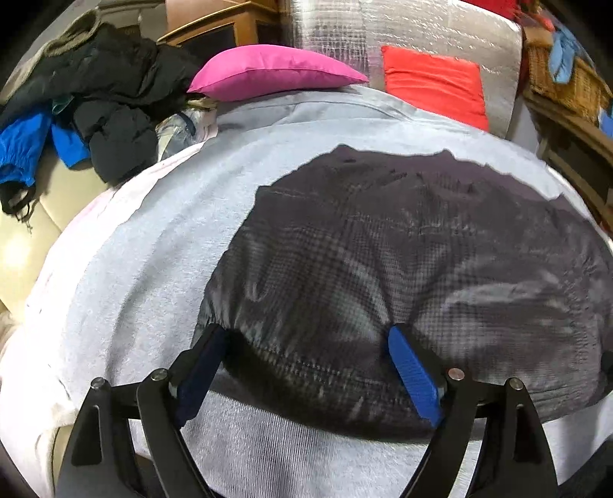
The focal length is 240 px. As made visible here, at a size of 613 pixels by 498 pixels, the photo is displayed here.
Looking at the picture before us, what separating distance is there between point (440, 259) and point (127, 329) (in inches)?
9.40

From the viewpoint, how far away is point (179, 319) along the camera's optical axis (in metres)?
0.16

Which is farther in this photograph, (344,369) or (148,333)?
(148,333)

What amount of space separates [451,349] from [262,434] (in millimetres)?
106

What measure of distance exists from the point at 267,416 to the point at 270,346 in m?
0.04

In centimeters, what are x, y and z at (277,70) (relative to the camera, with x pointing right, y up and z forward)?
(-6.0, 40.8, 37.8)

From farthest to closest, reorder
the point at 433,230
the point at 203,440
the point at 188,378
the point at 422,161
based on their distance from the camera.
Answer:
the point at 422,161
the point at 433,230
the point at 203,440
the point at 188,378

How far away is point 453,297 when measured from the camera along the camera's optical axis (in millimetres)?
111

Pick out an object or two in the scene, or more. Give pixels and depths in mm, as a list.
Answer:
- pink pillow (276, 71): 379 mm
- dark grey quilted jacket (402, 249): 141 mm
- red cushion (433, 88): 542 mm
- grey bed sheet (153, 249): 208 mm

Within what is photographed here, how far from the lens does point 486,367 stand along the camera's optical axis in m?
0.08

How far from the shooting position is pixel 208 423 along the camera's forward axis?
0.10m

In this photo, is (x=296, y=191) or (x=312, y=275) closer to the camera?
(x=312, y=275)

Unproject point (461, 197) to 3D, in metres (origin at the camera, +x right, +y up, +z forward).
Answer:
(0.137, 0.056, 0.168)

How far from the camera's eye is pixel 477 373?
0.271 feet

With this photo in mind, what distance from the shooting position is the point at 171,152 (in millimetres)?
440

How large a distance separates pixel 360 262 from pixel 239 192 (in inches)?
7.67

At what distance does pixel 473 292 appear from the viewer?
10.9cm

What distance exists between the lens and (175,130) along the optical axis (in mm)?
445
